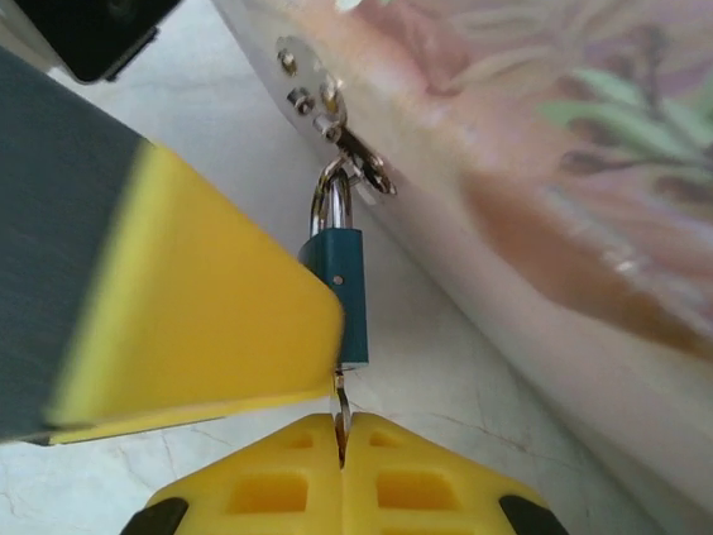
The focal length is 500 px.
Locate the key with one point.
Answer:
[340,404]

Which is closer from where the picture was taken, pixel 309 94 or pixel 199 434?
pixel 309 94

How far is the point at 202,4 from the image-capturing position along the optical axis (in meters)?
0.321

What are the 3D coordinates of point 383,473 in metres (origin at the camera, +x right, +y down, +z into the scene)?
(0.004, 0.029, 0.071)

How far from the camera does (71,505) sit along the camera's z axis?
0.588 feet

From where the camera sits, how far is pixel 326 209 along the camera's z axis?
0.326 feet

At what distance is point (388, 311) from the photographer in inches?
6.37

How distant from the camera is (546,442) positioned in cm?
12.7

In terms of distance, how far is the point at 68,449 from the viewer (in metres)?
0.192

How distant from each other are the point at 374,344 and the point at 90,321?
112mm

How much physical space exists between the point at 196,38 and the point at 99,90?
0.085 metres

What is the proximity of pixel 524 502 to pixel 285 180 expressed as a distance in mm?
169

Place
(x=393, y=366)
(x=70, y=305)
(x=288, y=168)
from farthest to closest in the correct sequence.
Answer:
(x=288, y=168) > (x=393, y=366) > (x=70, y=305)

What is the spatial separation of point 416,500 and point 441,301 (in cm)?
8.8

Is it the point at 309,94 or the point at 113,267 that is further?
the point at 309,94

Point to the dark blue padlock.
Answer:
(341, 292)

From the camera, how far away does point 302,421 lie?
0.087 m

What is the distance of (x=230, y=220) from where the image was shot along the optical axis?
66mm

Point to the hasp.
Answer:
(345,147)

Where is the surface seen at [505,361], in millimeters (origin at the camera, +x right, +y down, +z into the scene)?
(41, 26, 141)
